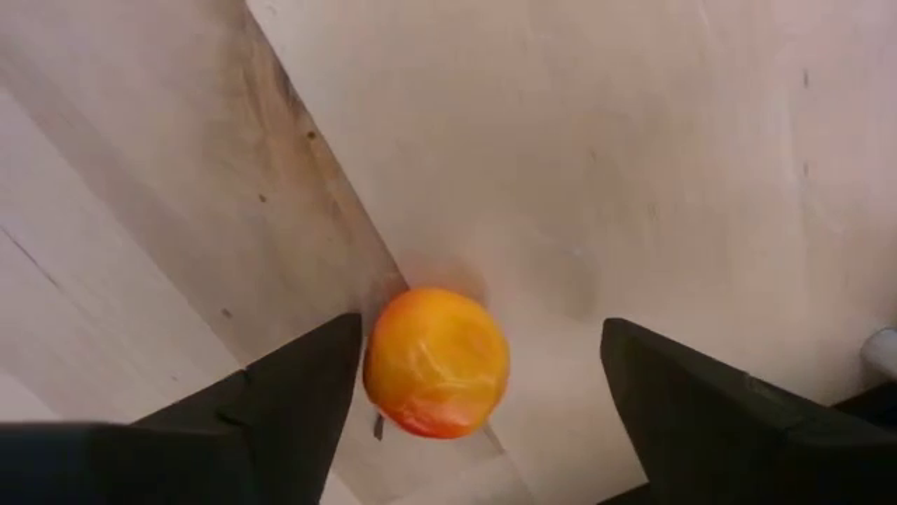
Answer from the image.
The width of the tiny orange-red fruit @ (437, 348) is 3.0 centimetres.
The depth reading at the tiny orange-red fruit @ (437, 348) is 9.1 centimetres.
